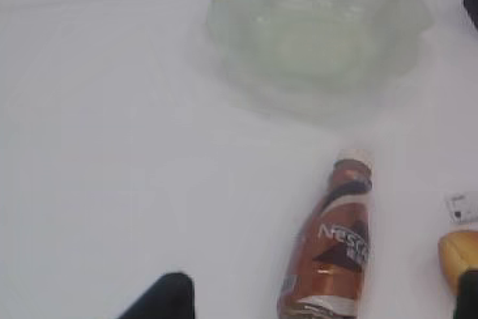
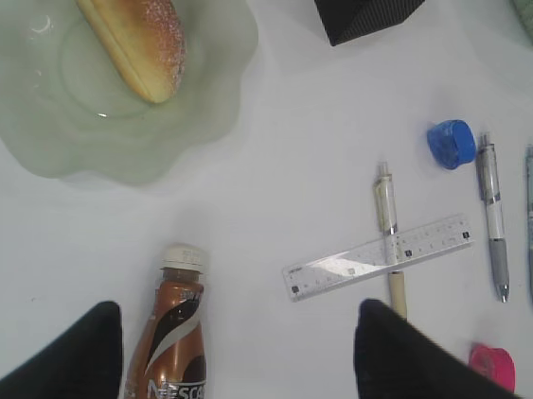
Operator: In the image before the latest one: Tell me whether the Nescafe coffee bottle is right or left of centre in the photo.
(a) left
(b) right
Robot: (b) right
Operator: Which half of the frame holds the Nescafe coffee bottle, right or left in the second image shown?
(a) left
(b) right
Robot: (a) left
